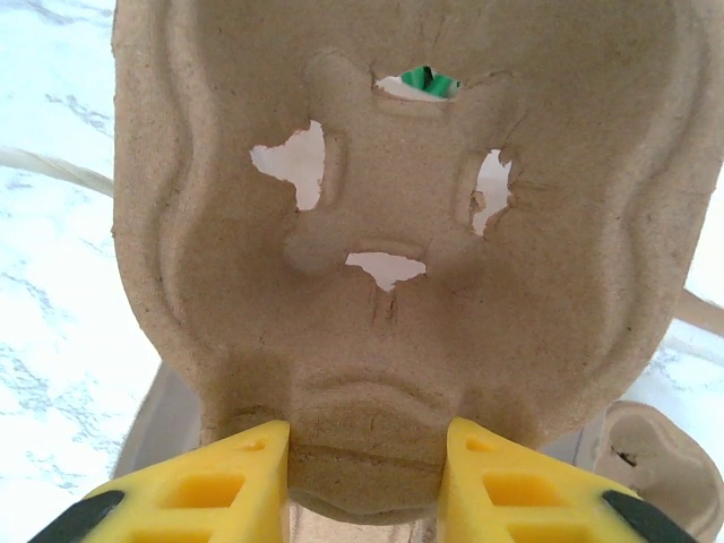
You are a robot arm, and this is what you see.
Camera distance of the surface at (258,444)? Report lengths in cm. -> around 8.1 cm
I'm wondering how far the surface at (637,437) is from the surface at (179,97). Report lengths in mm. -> around 362 mm
